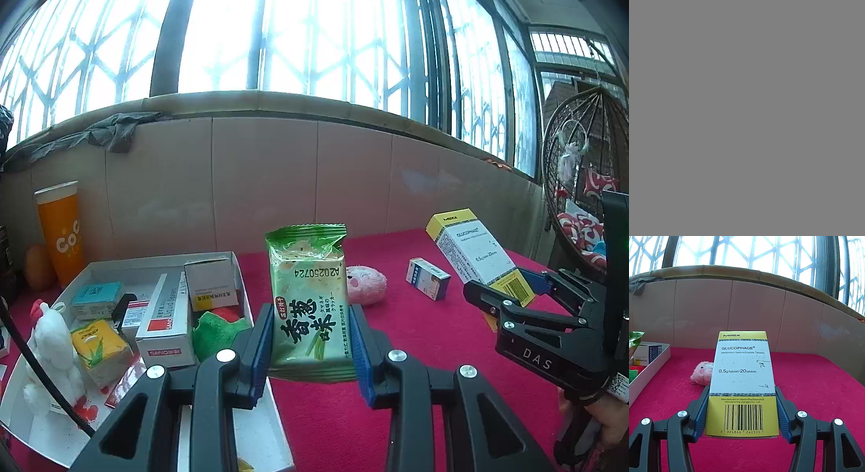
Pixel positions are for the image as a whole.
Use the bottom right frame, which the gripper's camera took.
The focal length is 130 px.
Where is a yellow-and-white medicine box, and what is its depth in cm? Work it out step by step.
Location: (743, 376)
Endpoints: (710, 384), (774, 384)
Apparent size = 774 - 710 = 64 px
Physical size ≈ 5.5 cm
Depth = focal length · physical size / apparent size = 130 · 5.5 / 64 = 11.2 cm
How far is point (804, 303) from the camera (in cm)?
43.6
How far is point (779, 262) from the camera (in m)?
0.546
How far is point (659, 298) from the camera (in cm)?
35.6
